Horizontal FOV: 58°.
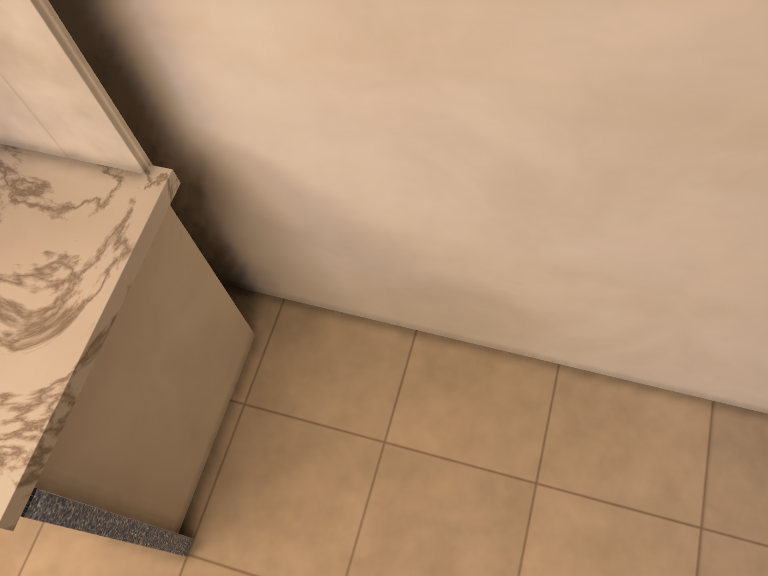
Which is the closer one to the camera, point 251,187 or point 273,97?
point 273,97

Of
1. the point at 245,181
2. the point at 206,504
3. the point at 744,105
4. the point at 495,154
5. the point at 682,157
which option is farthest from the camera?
the point at 206,504

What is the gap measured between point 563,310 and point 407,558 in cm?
80.3

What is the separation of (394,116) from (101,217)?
612 mm

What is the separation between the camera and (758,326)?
1.570 metres

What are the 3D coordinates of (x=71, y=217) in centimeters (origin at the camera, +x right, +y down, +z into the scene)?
(-62.0, -14.0, 137.1)

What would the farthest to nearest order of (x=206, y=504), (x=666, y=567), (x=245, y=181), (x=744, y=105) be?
1. (x=206, y=504)
2. (x=666, y=567)
3. (x=245, y=181)
4. (x=744, y=105)

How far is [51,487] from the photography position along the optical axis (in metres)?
1.328

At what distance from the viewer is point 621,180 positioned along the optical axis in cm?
124.3

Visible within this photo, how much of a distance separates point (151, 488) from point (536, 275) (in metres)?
1.096

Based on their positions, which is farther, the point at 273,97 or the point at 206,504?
the point at 206,504

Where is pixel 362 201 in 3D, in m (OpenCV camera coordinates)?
(-0.049, -0.196, 1.568)

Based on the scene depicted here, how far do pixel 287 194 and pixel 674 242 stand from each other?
33.76 inches

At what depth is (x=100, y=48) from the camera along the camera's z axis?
132.9 cm

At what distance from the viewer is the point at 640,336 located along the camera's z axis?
5.855 feet

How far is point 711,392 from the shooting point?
1.978 metres

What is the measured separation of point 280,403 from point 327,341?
9.55 inches

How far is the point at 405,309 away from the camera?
206.6 cm

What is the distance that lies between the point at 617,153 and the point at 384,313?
1.085 m

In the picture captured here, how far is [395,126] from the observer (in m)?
1.288

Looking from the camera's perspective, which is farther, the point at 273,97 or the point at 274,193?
the point at 274,193

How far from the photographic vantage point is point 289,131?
4.594ft

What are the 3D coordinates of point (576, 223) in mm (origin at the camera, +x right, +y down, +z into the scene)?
(391, -131, 1405)
